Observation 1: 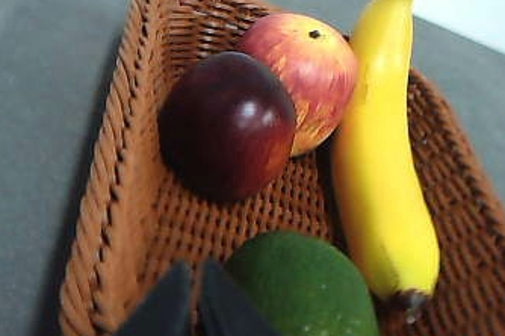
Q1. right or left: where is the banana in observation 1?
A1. right

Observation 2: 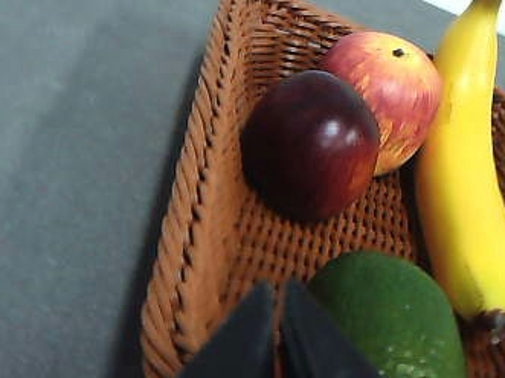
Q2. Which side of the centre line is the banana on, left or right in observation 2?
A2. right

